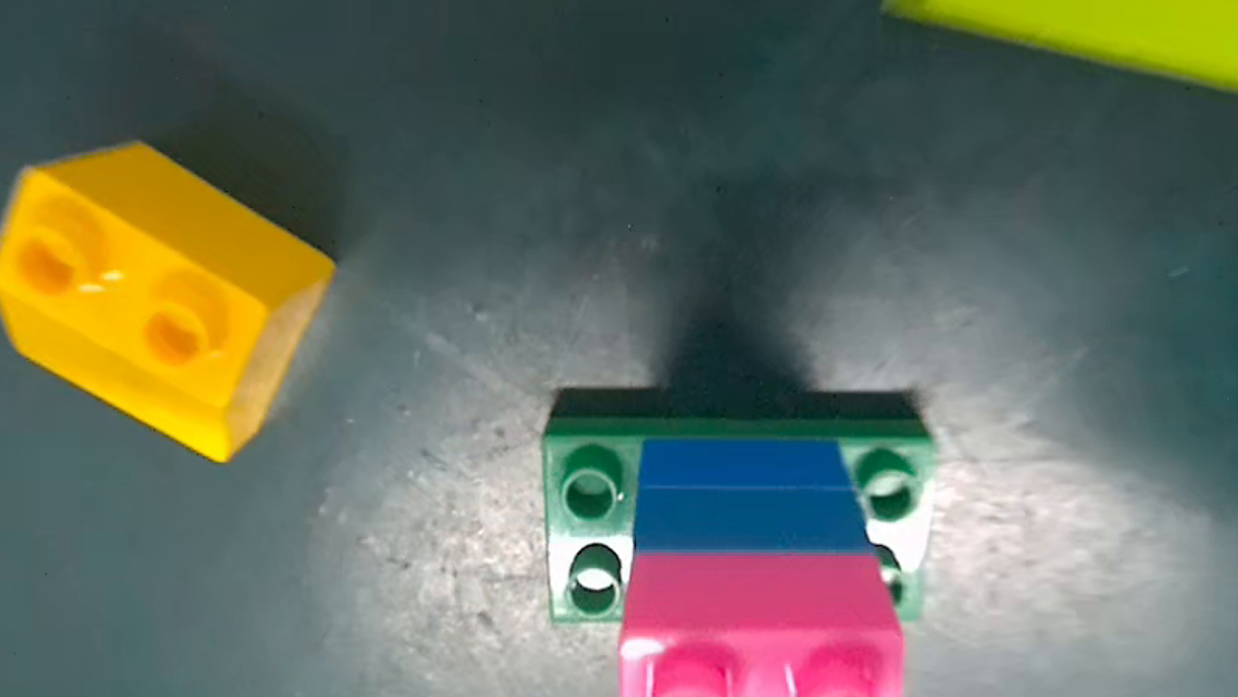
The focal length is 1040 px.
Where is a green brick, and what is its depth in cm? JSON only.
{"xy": [585, 444], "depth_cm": 16.5}
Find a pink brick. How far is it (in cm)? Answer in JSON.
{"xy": [762, 644], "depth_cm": 12.1}
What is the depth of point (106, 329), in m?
0.14
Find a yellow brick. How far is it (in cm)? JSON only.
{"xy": [151, 289], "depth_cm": 13.7}
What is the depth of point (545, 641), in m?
0.19
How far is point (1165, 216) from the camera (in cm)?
16.6
